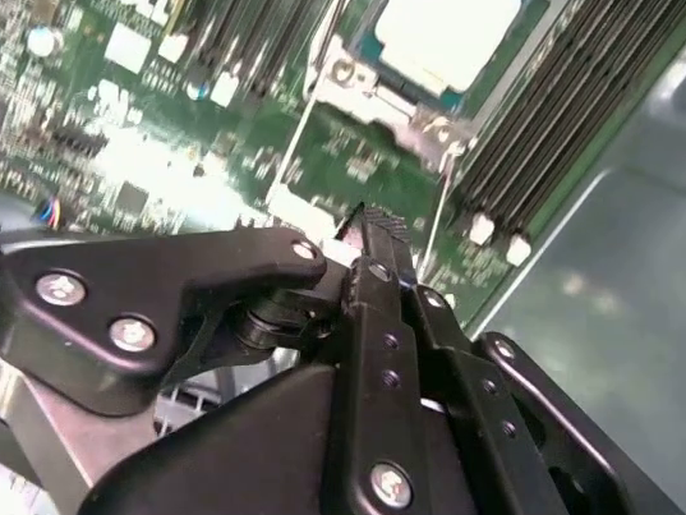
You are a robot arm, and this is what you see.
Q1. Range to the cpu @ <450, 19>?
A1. 0.187 m

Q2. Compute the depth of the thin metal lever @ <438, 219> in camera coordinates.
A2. 0.227 m

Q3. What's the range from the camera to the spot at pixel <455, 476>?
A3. 0.081 m

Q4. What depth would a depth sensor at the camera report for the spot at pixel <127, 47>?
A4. 0.187 m

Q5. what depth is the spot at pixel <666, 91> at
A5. 0.208 m

